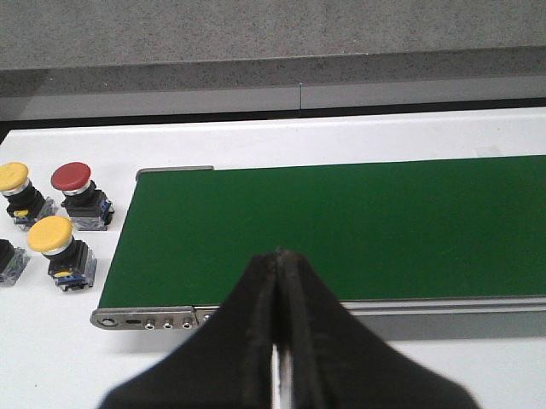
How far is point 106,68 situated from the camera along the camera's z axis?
20.58 inches

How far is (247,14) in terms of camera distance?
598mm

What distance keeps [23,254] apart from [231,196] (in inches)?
8.87

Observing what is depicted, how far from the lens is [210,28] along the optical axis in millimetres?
573

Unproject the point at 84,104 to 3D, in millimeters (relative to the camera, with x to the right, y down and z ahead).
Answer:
(-255, -112, 572)

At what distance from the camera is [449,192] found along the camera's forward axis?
38.9cm

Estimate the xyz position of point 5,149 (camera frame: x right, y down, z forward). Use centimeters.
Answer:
(-35.9, -5.1, 56.9)

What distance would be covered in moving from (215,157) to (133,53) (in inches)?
6.56

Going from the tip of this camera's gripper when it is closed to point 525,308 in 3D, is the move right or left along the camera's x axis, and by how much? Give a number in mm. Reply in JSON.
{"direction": "right", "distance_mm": 189}

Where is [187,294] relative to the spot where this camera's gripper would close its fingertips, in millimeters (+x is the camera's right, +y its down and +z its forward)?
(-67, 51, 213)

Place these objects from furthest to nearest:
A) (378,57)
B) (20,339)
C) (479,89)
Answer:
(479,89), (378,57), (20,339)

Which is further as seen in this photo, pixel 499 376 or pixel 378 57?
pixel 378 57

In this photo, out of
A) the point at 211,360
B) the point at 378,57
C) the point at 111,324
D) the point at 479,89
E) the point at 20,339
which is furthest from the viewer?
the point at 479,89

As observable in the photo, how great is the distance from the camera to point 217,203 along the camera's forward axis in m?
0.40

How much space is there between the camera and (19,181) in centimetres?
42.2

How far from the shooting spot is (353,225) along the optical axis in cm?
36.9

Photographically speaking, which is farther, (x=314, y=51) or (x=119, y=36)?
(x=119, y=36)

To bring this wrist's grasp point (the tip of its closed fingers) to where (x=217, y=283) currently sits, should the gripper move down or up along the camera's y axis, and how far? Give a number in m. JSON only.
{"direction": "down", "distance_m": 0.044}

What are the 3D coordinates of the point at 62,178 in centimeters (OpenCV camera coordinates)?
(-20.7, -0.9, 41.6)

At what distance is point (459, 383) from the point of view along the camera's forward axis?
1.114 ft

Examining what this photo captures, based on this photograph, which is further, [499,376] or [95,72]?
[95,72]

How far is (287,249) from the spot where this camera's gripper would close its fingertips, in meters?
0.24

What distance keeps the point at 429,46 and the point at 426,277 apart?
1.017 ft

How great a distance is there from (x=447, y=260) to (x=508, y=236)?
0.06 m

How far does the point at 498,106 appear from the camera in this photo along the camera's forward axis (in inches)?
22.84

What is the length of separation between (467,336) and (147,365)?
0.28 meters

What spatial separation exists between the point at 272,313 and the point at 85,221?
1.366 feet
